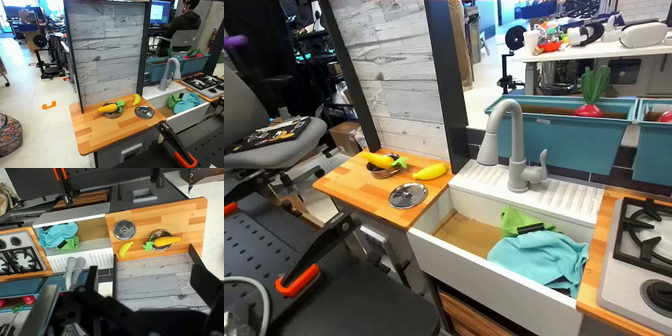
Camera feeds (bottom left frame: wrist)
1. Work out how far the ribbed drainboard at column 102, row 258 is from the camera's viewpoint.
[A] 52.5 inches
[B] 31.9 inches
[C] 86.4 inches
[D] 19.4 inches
B
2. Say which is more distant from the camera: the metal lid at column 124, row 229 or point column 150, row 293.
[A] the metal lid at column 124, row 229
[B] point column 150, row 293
A
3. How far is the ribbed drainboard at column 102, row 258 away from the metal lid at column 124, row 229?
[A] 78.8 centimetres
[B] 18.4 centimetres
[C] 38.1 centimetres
B
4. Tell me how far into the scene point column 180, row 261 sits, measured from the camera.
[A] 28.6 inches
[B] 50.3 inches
A
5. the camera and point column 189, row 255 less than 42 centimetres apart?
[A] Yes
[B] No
B
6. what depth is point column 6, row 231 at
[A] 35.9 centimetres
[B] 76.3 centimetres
B
